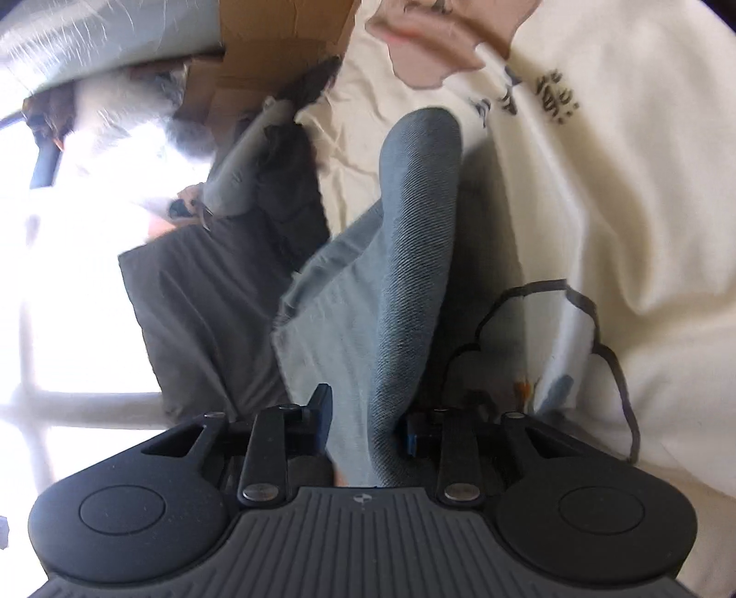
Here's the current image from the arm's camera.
> Which object has the greater depth, the spot at pixel <266, 211> or the spot at pixel <528, 457>?
The spot at pixel <266, 211>.
> Measure how much further back the spot at pixel <154, 136> is relative to the spot at pixel <400, 99>. Measure in millimetres.
372 mm.
> Please compute the straight-line distance between the spot at pixel <154, 136> and the spot at pixel <281, 267>. Measure in millimetres.
450 mm.
> I want to know how far the spot at pixel <281, 267> is from the camera. Measure in millimetres.
634 mm.
